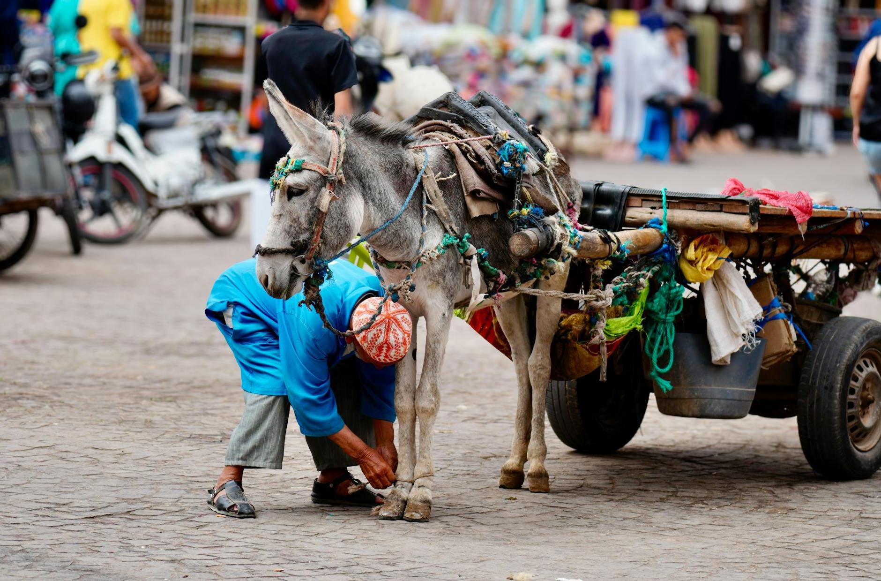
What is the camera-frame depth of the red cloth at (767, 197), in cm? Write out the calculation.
Opposite edges: (727, 179), (812, 212)
Actual size across the view ~ 38.8 cm
Apparent size = sqrt((812 - 727)**2 + (212 - 179)**2) = 91 px
Focal length ~ 2520 px
Distance = focal length * actual size / apparent size = 2520 * 38.8 / 91 = 1074.5 cm
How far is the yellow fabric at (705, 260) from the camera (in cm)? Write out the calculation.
Opposite edges: (720, 237), (684, 276)
Actual size across the view ~ 22.8 cm
Apparent size = sqrt((720 - 684)**2 + (276 - 237)**2) = 53 px
Distance = focal length * actual size / apparent size = 2520 * 22.8 / 53 = 1084.1 cm
